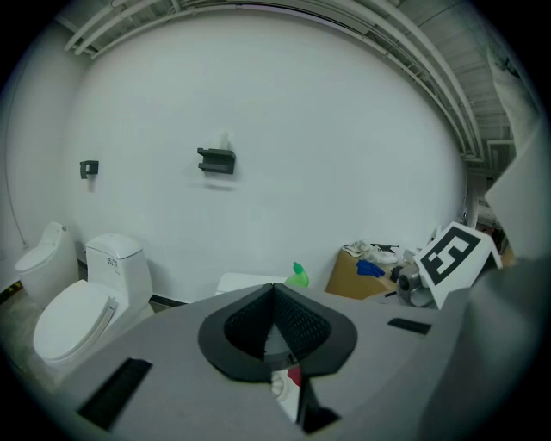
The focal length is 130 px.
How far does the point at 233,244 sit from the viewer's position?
0.71 meters

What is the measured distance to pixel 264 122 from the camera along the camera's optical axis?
56.6cm

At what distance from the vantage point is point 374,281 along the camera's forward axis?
1.689 ft

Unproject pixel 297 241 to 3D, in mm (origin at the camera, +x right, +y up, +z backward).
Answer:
(135, -120, -746)

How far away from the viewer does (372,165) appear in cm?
68.3

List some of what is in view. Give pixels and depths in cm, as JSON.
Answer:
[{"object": "white wall", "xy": [327, 129], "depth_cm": 60.3}]

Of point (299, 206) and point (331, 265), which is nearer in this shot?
point (299, 206)

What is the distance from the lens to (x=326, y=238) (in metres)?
0.76

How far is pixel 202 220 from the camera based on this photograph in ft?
2.15

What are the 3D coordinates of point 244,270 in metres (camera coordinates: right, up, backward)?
(-0.180, -0.300, -0.755)

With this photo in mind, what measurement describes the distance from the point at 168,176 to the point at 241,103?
0.55 m

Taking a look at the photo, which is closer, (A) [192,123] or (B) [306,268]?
(A) [192,123]

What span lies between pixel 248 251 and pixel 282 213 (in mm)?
296

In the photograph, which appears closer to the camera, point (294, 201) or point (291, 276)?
point (291, 276)

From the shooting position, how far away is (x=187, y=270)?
716 millimetres

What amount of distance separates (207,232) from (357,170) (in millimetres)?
955

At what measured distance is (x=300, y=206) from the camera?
27.37 inches

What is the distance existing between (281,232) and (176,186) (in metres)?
0.63
